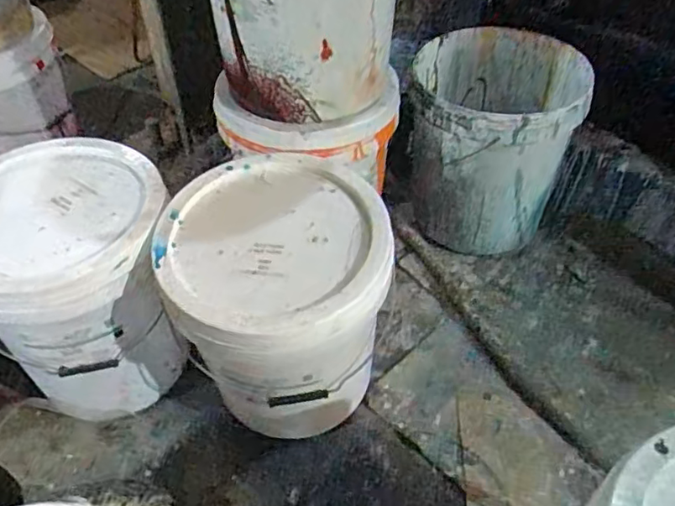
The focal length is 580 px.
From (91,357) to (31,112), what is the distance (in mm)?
675

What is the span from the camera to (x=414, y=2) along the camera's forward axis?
1.292 metres

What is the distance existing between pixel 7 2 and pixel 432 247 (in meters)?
0.954

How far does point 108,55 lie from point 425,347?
135.6 centimetres

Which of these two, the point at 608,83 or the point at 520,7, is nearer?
the point at 520,7

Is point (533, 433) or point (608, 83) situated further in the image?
point (608, 83)

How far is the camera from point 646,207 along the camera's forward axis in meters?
1.160

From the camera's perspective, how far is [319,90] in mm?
850

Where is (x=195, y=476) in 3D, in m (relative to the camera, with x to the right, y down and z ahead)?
(-0.224, 0.351, 0.925)

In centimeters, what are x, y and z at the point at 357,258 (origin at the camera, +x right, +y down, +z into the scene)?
(2.4, 0.6, 72.5)

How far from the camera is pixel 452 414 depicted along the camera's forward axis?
0.965 metres

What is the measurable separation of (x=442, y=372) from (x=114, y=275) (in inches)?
22.43

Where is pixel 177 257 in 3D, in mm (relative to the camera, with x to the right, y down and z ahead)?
(-207, 5, 749)

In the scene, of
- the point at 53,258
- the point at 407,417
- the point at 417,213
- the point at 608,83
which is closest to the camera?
the point at 53,258

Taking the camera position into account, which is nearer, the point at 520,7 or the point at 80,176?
the point at 80,176

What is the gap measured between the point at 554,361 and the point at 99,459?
2.575 ft

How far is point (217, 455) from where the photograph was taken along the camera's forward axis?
3.094ft

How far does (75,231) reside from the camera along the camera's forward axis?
78.4cm

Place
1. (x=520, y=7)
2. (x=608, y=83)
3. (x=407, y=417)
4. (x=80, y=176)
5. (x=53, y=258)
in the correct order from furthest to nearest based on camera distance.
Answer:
1. (x=608, y=83)
2. (x=520, y=7)
3. (x=407, y=417)
4. (x=80, y=176)
5. (x=53, y=258)

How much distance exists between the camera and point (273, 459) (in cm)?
94.1

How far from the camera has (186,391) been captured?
1012mm

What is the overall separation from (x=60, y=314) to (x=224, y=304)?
235 mm

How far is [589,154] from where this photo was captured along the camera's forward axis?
3.887 ft
